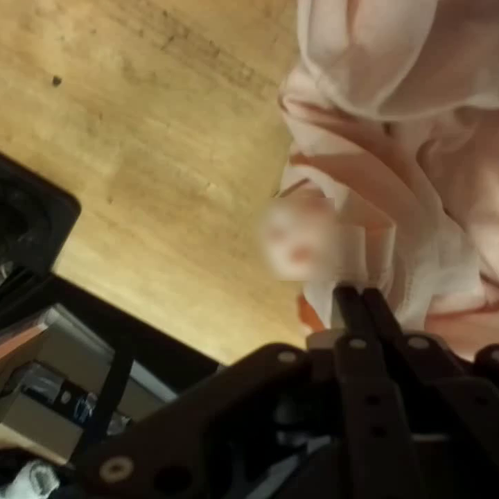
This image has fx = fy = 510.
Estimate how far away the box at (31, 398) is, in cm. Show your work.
Physical size ≈ 22.6 cm
Opposite edges: (8, 448), (62, 333)
Size in the image = √((62 - 8)² + (448 - 333)²) = 127 px
Distance = focal length × physical size / size in the image = 510 × 22.6 / 127 = 90.8 cm
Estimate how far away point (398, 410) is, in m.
0.09
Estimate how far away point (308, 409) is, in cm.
12.3
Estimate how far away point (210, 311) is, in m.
0.38
